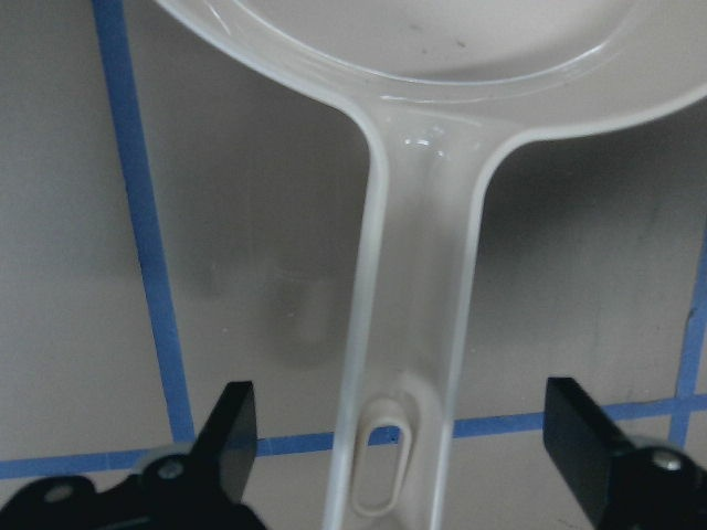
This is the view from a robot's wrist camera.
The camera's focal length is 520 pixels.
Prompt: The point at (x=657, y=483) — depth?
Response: 92 mm

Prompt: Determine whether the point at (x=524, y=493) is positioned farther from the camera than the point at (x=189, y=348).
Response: Yes

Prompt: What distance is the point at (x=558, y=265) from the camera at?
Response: 223 mm

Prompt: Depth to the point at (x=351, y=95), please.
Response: 180 mm

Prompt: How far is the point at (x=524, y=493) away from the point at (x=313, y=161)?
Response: 196 mm

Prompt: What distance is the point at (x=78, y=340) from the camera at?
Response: 211 mm

